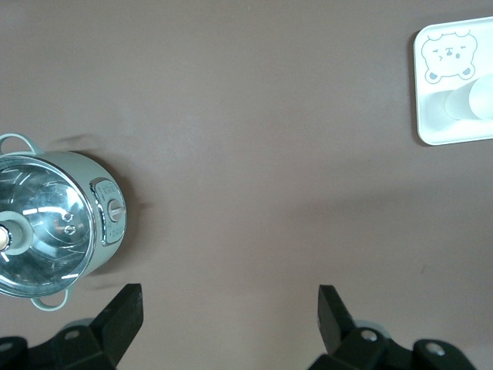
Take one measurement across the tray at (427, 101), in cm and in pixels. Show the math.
True span ~ 22.4 cm
Edges: (452, 22), (452, 143)
Span in pixels = 143 - 22 = 121 px
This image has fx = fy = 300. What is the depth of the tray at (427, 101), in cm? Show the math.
Distance = focal length * true span / span in pixels = 300 * 22.4 / 121 = 55.5 cm
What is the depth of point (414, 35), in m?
0.561
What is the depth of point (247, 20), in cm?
56.5
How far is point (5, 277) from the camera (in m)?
0.505
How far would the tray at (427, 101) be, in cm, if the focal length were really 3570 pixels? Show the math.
Distance = focal length * true span / span in pixels = 3570 * 22.4 / 121 = 660.9 cm
